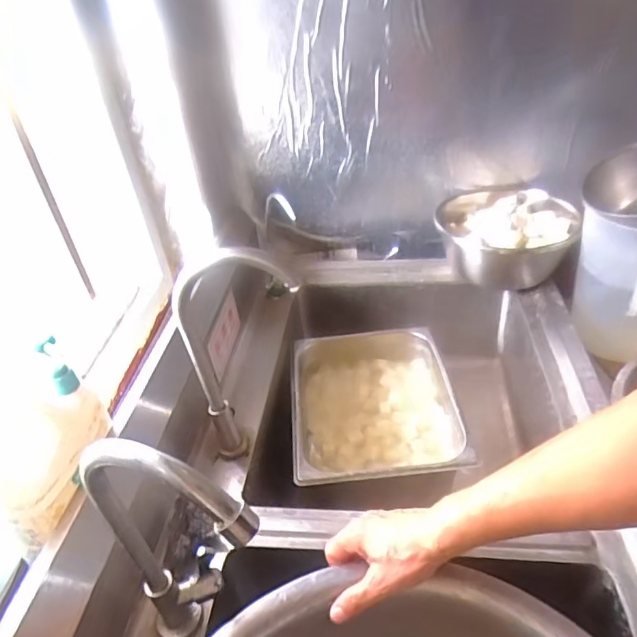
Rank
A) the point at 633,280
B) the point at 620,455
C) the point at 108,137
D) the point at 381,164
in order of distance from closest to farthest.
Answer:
the point at 620,455, the point at 633,280, the point at 108,137, the point at 381,164

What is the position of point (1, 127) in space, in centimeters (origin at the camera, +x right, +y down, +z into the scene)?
(-54.3, -32.7, 90.2)

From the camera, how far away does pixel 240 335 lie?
33.62 inches

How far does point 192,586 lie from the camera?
52.3 centimetres

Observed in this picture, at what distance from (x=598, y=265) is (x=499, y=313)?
0.740 feet

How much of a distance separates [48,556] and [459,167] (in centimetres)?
100.9

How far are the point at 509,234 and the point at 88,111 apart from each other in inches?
30.56

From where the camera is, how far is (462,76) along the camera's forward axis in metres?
1.175

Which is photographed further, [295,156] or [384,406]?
[295,156]

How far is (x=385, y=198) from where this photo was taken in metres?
1.157

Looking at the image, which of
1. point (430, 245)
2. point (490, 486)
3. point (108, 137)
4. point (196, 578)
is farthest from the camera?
point (430, 245)

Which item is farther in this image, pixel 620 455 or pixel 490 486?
pixel 490 486

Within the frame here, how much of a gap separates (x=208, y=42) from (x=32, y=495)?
77.2cm

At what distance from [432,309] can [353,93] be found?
0.456 metres

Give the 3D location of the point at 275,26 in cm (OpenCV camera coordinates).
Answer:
(-7.4, -49.7, 90.1)

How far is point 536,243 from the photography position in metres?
0.950

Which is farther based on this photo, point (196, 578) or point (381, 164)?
point (381, 164)

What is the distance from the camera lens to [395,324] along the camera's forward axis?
1.093m

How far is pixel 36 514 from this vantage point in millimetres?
485

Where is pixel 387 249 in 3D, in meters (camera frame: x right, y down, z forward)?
(0.152, -0.154, 1.169)

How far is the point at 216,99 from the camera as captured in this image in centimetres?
93.9

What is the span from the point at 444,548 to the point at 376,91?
0.831 metres

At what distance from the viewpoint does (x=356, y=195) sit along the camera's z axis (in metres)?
1.128
